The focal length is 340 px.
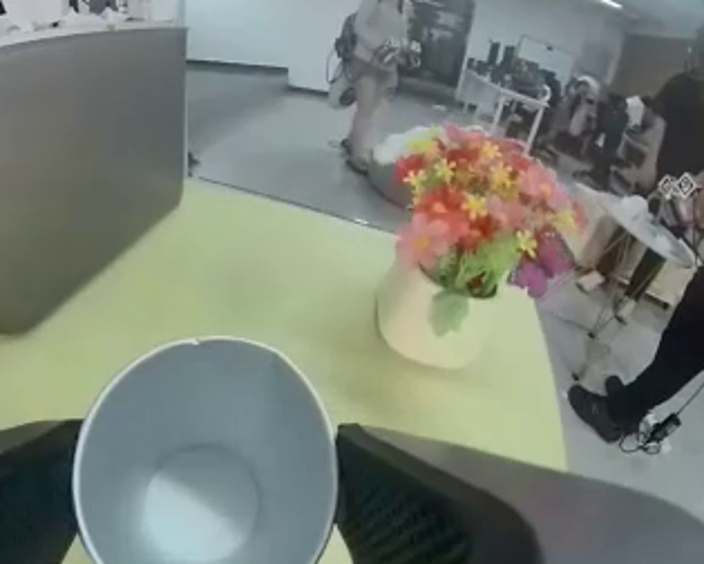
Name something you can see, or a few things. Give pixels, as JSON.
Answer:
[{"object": "cup", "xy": [206, 477]}]

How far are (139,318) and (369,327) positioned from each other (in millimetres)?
232

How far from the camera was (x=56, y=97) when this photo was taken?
0.16m

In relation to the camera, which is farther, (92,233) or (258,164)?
(258,164)

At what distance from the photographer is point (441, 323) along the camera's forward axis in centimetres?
30.1

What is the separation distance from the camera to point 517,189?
0.24 metres

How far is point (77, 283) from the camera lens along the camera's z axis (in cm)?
26.3

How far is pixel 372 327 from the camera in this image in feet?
1.18

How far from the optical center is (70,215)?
226 millimetres

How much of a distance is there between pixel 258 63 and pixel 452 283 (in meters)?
6.25

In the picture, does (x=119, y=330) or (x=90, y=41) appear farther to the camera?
(x=119, y=330)

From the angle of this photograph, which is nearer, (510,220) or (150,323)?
(510,220)

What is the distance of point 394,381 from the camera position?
316 millimetres

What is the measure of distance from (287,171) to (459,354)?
100.28 inches

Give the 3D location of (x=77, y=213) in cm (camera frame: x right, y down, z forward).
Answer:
(-24.7, -6.4, 23.3)

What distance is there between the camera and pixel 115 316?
26.6 cm

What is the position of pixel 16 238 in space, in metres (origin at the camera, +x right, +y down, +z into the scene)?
(-0.257, -0.033, 0.172)

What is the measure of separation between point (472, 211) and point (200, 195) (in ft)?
1.31
